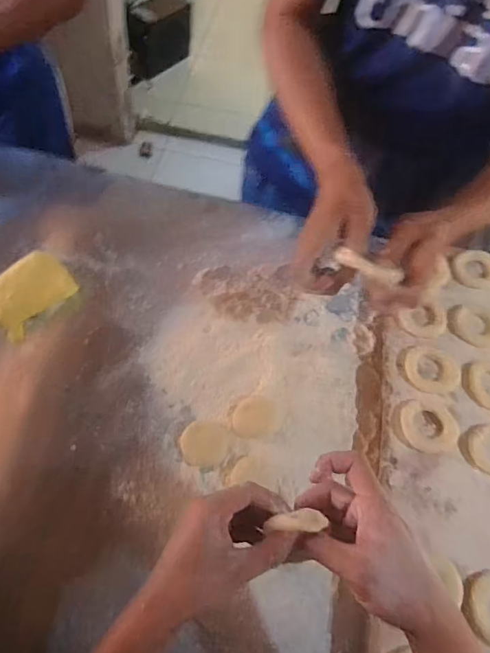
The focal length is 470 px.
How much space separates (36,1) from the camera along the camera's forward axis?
1.981 ft

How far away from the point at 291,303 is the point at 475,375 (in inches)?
9.72

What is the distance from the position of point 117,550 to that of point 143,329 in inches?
10.57

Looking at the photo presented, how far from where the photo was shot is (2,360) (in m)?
0.585

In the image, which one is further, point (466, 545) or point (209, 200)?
point (209, 200)

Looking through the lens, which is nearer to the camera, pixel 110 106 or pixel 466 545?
pixel 466 545

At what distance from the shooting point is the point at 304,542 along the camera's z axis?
0.387m

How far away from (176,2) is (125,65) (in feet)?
1.858

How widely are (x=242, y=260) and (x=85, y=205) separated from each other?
0.270 meters

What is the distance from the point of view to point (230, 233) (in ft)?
2.365

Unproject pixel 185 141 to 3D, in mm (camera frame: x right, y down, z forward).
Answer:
(-271, -814, 1964)

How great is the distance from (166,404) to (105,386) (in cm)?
8.2

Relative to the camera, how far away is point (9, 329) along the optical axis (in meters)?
0.587

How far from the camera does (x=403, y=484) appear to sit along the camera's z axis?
55.5 centimetres

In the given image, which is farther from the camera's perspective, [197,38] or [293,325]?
[197,38]

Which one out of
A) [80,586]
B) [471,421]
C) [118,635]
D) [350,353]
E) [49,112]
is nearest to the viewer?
[118,635]

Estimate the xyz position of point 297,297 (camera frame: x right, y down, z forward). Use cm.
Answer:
(7.2, -4.5, 69.0)

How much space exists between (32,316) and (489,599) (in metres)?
0.601

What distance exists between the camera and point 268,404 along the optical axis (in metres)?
0.589

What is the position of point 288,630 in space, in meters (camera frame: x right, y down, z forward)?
(0.039, 0.304, 0.496)

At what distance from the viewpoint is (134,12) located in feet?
6.438

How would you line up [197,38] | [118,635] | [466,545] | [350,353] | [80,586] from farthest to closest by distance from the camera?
1. [197,38]
2. [350,353]
3. [466,545]
4. [80,586]
5. [118,635]

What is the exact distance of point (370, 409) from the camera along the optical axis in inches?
24.22
